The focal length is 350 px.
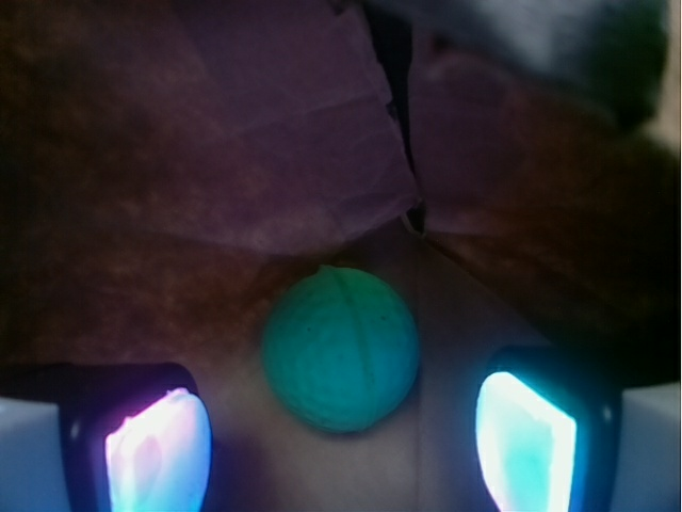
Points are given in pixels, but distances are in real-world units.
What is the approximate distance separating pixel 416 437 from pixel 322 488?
0.027m

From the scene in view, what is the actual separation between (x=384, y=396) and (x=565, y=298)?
0.056 metres

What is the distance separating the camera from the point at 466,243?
104 mm

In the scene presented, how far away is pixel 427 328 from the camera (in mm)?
100

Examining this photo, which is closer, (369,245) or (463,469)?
(463,469)

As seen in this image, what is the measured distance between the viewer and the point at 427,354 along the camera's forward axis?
9.6cm

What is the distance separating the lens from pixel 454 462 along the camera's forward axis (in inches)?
3.28

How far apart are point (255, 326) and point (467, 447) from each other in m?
0.067

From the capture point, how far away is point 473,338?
0.313ft

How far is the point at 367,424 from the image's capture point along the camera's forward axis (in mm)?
83

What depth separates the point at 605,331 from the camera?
0.282 ft

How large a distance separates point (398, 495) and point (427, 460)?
0.44 inches

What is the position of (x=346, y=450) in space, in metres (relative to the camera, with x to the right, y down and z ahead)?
(0.006, 0.049, 0.090)

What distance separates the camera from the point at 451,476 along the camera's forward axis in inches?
3.24

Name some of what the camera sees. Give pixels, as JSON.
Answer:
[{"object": "green ball", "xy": [341, 350]}]

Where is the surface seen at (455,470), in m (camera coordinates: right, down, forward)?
(0.032, 0.051, 0.082)
